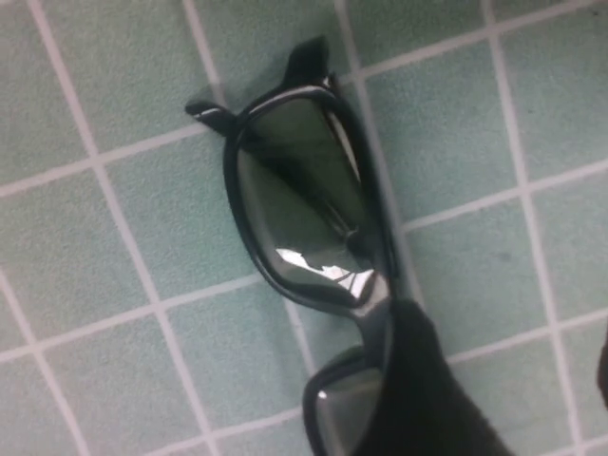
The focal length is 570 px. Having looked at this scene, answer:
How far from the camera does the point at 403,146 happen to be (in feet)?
0.60

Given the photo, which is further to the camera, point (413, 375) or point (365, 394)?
point (365, 394)

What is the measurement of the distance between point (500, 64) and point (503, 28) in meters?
0.01

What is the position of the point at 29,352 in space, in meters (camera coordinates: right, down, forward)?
(-0.089, 0.037, 0.191)

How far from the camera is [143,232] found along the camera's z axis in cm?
18.3

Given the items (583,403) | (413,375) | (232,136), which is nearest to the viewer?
(413,375)

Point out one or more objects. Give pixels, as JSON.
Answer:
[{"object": "glasses", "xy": [304, 208]}]

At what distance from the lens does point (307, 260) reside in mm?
186

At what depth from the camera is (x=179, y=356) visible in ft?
0.64

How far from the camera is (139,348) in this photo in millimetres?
193

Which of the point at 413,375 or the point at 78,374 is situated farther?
the point at 78,374

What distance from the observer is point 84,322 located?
7.46 inches

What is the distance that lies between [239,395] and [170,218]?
6.6 cm

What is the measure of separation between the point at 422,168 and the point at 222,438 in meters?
0.12

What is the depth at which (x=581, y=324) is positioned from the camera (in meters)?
0.20

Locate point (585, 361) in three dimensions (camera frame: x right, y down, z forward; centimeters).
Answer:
(10.2, 4.3, 20.8)

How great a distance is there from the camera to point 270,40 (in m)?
0.17
